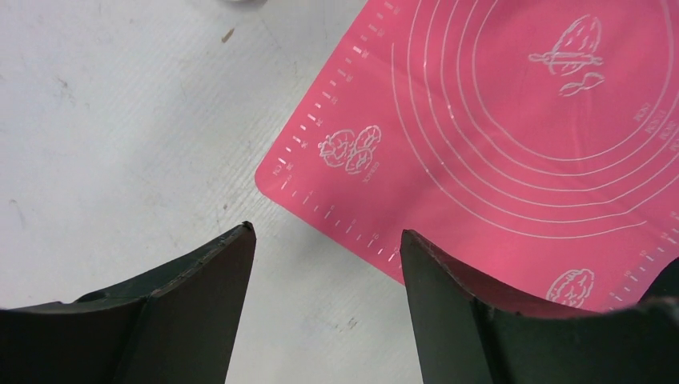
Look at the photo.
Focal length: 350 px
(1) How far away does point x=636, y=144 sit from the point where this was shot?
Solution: Depth: 25.4 centimeters.
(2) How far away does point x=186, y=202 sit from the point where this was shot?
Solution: Depth: 25.7 centimeters.
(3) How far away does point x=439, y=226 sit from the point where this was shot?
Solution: Depth: 25.9 centimeters.
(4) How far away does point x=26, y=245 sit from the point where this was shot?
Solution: Depth: 25.9 centimeters.
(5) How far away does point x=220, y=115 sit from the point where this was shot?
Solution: Depth: 25.1 centimeters.
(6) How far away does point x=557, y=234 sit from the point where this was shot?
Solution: Depth: 26.0 centimeters.
